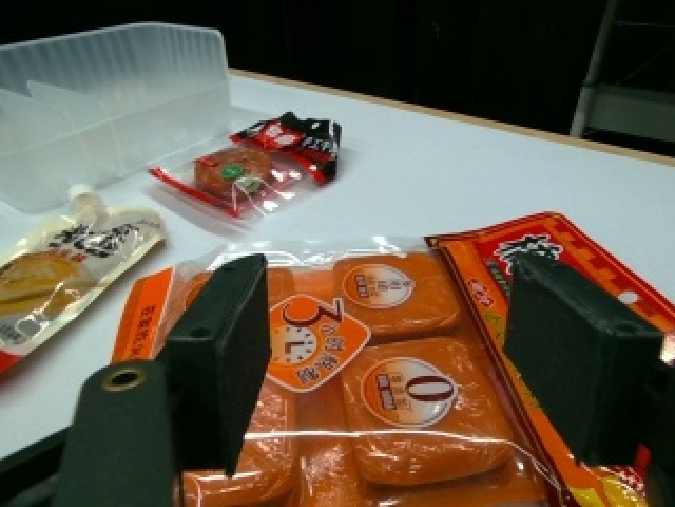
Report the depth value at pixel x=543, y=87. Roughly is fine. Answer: 2018 mm
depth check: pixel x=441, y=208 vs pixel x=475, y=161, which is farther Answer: pixel x=475, y=161
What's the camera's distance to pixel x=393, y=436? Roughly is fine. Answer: 163 mm
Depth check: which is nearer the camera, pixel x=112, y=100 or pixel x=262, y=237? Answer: pixel x=262, y=237
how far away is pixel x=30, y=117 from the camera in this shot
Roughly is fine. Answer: 399 mm
